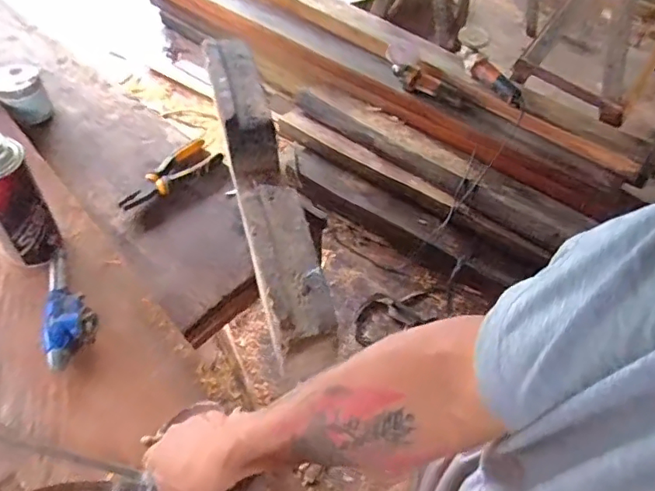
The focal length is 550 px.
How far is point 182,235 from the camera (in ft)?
2.718

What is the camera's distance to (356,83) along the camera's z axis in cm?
195.9

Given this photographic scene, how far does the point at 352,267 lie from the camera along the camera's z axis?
1.810m

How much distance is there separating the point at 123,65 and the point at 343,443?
2656 millimetres

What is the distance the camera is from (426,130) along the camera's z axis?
5.998 feet

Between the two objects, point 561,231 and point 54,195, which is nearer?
point 54,195

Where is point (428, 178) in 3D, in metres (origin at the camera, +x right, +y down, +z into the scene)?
(0.326, -0.216, 1.723)

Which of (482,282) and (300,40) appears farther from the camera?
(300,40)

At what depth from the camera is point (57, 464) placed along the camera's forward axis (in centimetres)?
58.1

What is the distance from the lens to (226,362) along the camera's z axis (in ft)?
5.262

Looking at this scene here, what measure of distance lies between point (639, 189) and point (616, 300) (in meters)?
1.597

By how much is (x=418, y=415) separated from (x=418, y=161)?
1447 mm

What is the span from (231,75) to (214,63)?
3.3cm

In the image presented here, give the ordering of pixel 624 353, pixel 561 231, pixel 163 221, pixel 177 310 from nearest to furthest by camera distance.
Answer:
pixel 624 353
pixel 177 310
pixel 163 221
pixel 561 231

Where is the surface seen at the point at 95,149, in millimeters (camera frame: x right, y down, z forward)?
(-371, -155, 916)

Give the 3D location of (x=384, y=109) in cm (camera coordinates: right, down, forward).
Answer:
(21.1, -49.7, 198.1)

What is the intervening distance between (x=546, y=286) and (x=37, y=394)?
57.4 centimetres

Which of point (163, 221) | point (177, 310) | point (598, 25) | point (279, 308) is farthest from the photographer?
point (598, 25)

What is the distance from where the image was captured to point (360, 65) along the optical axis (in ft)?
6.231

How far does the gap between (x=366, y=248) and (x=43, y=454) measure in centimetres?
134.2

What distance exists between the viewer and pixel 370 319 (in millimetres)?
1675

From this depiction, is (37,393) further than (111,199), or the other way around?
(111,199)

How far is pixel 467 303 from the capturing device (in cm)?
169.6
